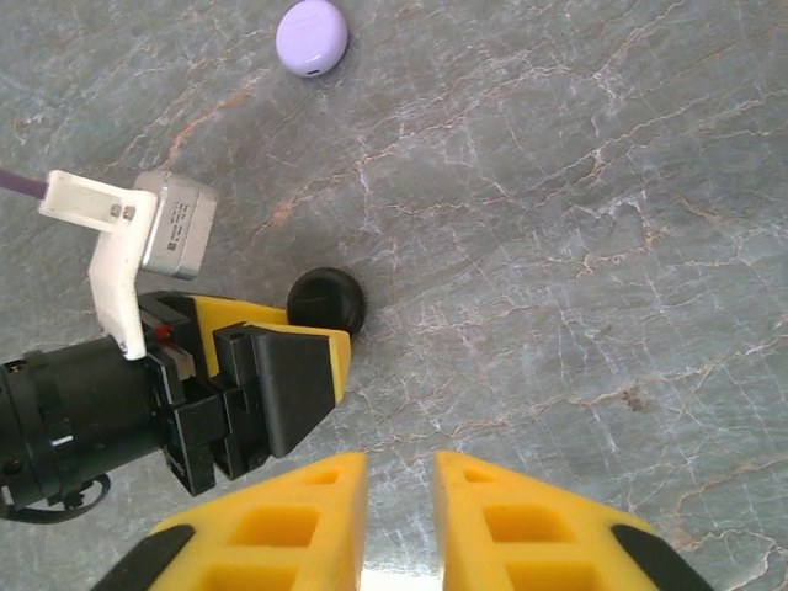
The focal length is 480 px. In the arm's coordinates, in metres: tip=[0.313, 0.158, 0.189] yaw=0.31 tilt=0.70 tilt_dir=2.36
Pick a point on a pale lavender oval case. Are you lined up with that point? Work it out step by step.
Pale lavender oval case: at (313, 30)
Where the gripper would land if lowered vertically: (519, 405)
Error right in the image ≈ -0.117 m
Error up in the image ≈ 0.232 m
Image right, in the arm's axes = (cos(yaw), sin(yaw)) = (cos(0.31), sin(0.31)) = (0.952, 0.305)
Image up, in the arm's axes = (-sin(yaw), cos(yaw)) = (-0.305, 0.952)
Move = error right × image right + error up × image up = -0.117 × (0.952, 0.305) + 0.232 × (-0.305, 0.952) = (-0.182, 0.185) m
Goal = tip + move = (0.313, 0.158) + (-0.182, 0.185) = (0.131, 0.343) m
Length of the move = √((-0.182)² + 0.185²) = 0.260 m
Lined up (within 0.02 m)? 0.260 ≥ 0.02, so no
